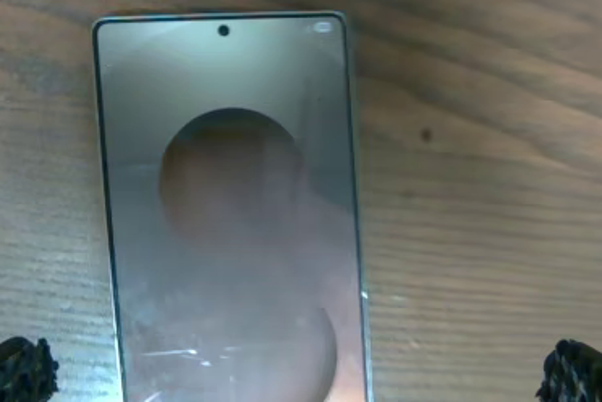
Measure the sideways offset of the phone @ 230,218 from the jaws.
20 mm left, approximately.

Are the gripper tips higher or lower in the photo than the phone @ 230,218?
In the photo, the gripper tips appear lower than the phone @ 230,218.

